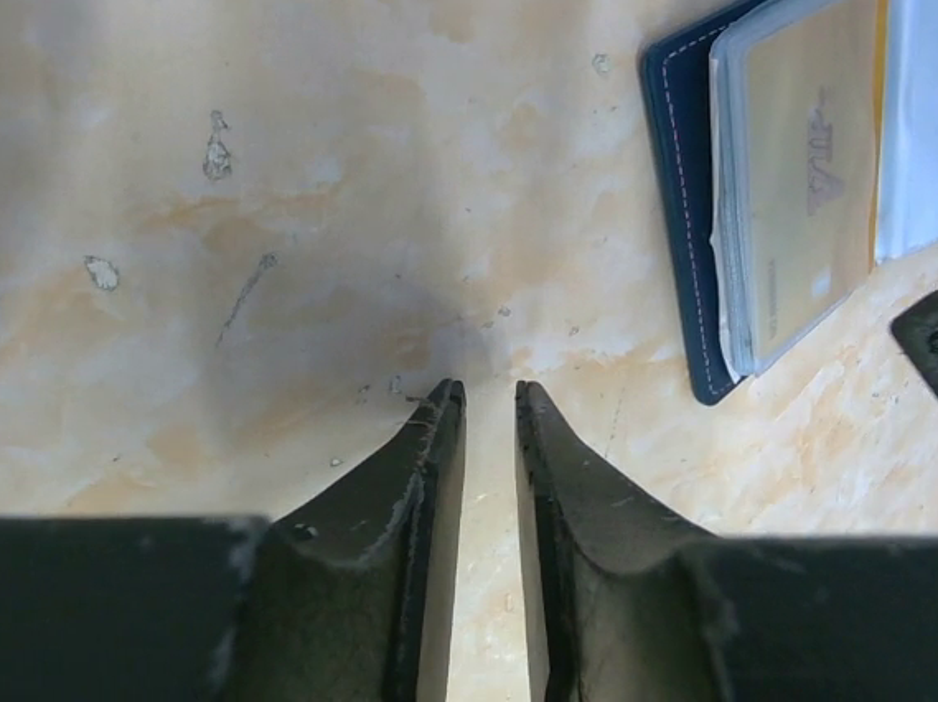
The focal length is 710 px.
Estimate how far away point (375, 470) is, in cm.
9.6
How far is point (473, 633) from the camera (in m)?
0.185
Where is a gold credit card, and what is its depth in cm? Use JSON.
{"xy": [815, 66], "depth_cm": 16.9}
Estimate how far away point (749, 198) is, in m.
0.168
